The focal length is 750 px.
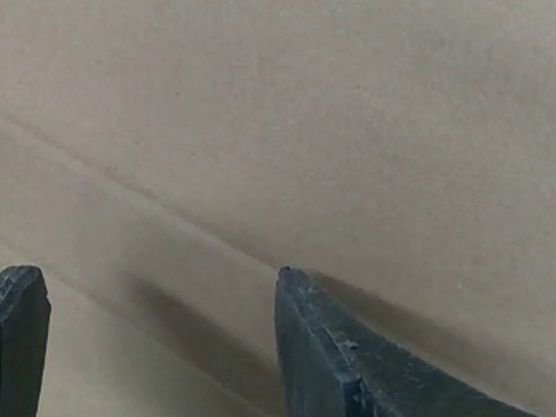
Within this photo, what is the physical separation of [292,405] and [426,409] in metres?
0.049

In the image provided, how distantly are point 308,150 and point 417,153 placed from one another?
21 millimetres

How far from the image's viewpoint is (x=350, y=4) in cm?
14.6

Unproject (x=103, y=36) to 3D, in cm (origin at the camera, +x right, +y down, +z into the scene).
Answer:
(-3.9, -3.9, 16.4)

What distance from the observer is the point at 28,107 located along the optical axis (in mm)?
172

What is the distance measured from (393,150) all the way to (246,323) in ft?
0.156

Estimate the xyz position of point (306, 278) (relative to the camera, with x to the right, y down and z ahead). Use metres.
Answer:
(0.005, 0.013, 0.138)

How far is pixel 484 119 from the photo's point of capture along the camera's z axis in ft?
0.462

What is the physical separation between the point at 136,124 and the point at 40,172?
29mm

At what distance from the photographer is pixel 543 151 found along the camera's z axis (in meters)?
0.138

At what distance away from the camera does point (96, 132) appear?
167 millimetres

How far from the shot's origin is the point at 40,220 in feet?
0.572

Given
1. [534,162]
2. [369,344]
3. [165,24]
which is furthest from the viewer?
[165,24]

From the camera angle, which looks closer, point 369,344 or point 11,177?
point 369,344

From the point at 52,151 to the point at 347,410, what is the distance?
0.366ft

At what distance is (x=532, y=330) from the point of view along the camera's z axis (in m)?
0.142

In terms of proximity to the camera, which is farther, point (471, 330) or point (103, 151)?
point (103, 151)

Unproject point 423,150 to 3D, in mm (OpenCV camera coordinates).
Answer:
(27, -11, 145)

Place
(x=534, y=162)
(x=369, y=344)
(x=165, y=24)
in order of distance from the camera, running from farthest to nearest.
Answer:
1. (x=165, y=24)
2. (x=534, y=162)
3. (x=369, y=344)

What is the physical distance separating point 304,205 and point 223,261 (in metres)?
0.022

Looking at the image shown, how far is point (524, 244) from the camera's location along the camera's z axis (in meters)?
0.141

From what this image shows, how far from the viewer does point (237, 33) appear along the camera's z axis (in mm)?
154

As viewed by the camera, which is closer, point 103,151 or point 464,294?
point 464,294
